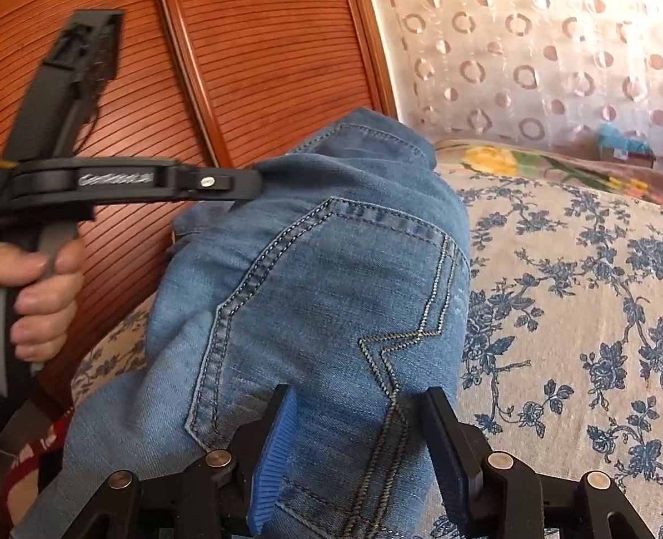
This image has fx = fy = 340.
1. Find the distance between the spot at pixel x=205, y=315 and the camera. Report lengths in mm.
151 millimeters
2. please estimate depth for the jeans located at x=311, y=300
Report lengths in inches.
5.6 inches
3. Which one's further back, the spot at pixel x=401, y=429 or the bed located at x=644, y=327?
the bed located at x=644, y=327
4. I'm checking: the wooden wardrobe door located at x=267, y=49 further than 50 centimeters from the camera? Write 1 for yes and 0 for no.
1
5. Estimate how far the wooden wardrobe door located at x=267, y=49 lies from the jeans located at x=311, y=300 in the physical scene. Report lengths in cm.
95.3 centimeters
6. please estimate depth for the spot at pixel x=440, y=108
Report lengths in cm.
192.3 centimeters
